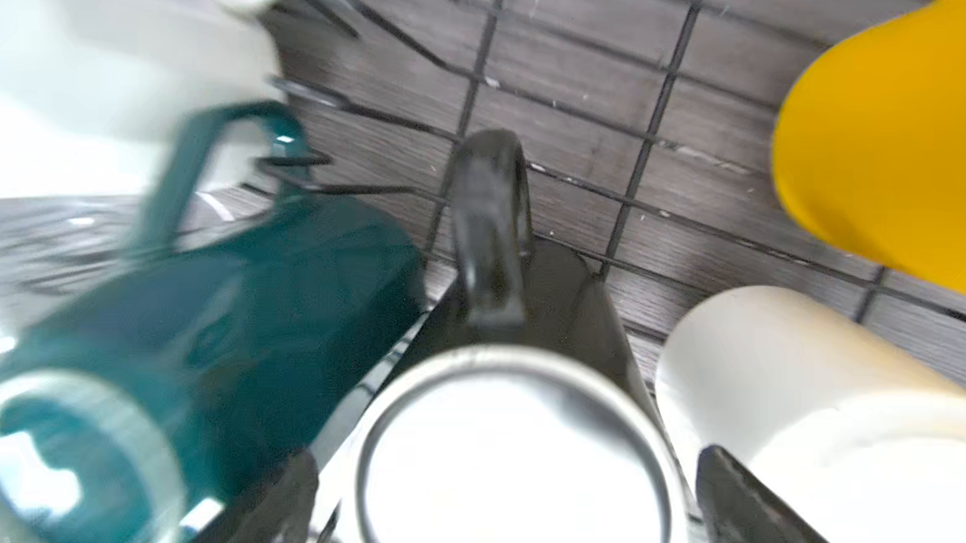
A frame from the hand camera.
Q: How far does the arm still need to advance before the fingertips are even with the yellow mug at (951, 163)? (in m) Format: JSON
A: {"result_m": 0.027}
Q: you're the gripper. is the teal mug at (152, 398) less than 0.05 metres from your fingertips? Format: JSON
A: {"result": false}
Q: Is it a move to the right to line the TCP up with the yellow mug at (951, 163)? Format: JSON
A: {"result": true}
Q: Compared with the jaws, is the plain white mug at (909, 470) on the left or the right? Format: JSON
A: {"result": "right"}
